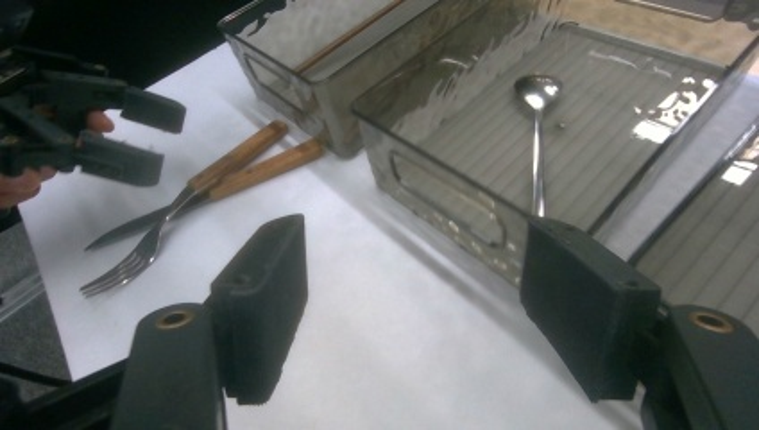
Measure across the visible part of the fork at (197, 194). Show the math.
Real span ≈ 19.4 cm
Opposite edges: (94, 294), (274, 122)
Span in pixels = √((274 − 94)² + (294 − 122)²) = 249 px
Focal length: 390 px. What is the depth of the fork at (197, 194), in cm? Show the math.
Distance = focal length × real span ÷ span in pixels = 390 × 19.4 ÷ 249 = 30.4 cm
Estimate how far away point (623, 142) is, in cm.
27.9
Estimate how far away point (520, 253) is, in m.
0.20
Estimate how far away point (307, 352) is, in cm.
23.4
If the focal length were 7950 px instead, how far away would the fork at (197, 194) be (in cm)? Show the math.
Distance = focal length × real span ÷ span in pixels = 7950 × 19.4 ÷ 249 = 619.4 cm
